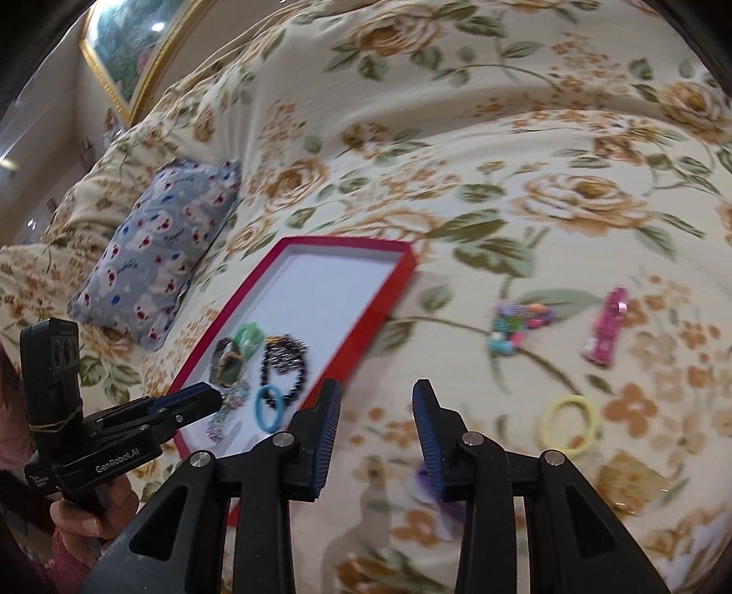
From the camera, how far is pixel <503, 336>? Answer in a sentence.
I'd estimate 18.2 cm.

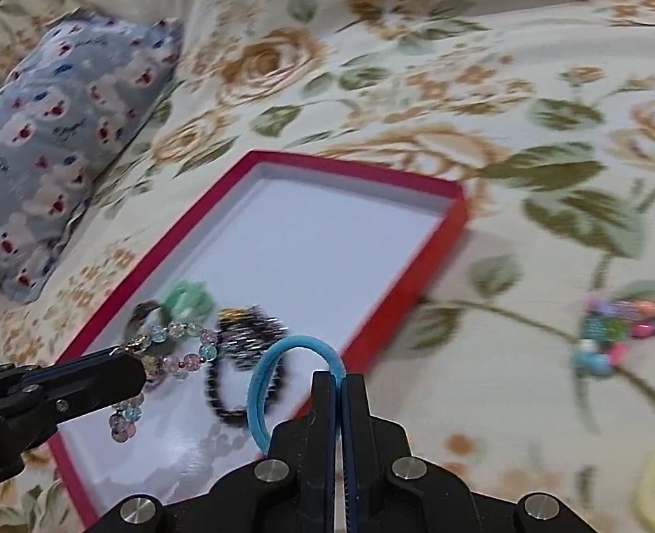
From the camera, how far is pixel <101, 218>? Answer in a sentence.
I'd estimate 56.1 cm.

